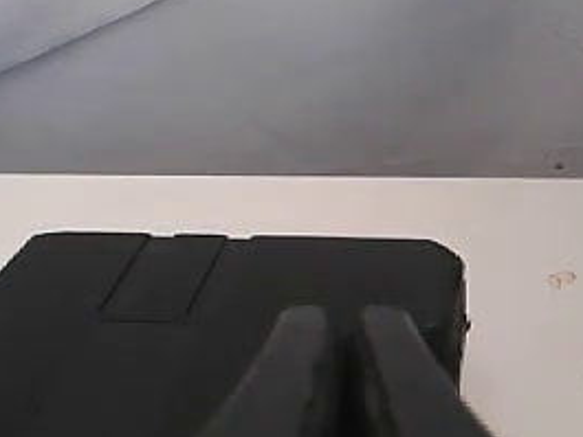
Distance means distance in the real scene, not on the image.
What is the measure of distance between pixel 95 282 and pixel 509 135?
554 millimetres

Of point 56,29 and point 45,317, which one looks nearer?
point 45,317

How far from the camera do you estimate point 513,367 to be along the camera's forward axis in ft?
1.675

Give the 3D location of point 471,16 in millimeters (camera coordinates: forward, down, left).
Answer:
(913, -173, -154)

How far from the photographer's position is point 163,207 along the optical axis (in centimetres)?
68.0

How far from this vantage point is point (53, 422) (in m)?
0.407

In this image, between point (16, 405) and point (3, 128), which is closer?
point (16, 405)

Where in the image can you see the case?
(67, 405)

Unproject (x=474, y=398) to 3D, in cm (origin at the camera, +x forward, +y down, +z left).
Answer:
(49.2, 8.1, -8.2)

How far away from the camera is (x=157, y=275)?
500 mm

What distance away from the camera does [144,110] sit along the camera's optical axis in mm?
999

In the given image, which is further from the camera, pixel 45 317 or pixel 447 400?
pixel 45 317

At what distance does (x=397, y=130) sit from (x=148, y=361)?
57.5 cm

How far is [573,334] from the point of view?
1.752 ft

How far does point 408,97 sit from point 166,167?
240 millimetres

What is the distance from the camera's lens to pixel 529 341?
53.0 centimetres

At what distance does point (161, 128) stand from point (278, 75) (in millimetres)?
125

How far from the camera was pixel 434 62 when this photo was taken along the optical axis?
0.938 metres
